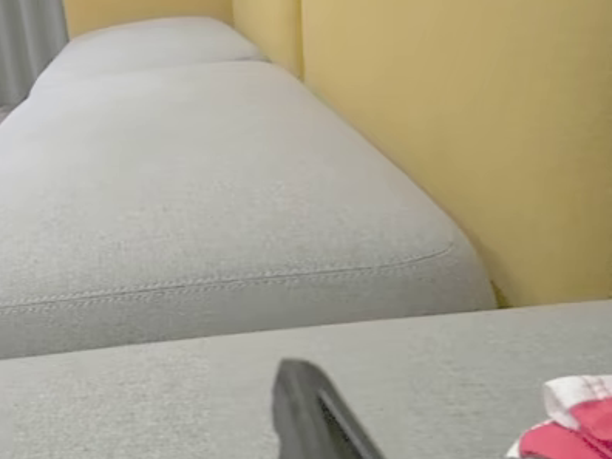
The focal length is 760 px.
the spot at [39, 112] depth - 1223mm.
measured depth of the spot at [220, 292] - 604mm.
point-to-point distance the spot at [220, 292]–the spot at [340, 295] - 94mm.
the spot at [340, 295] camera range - 624mm.
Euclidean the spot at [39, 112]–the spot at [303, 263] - 770mm.
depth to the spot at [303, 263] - 626mm.
